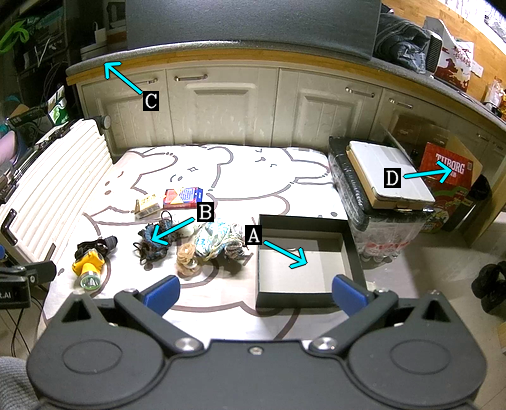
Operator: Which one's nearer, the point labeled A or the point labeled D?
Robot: Going with the point labeled A.
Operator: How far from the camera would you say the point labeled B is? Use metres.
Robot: About 0.445 m from the camera.
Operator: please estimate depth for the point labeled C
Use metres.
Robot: Depth: 0.496 m.
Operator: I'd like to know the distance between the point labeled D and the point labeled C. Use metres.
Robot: Roughly 1.145 m in a straight line.
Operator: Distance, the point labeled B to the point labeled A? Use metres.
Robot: Just about 0.315 m.
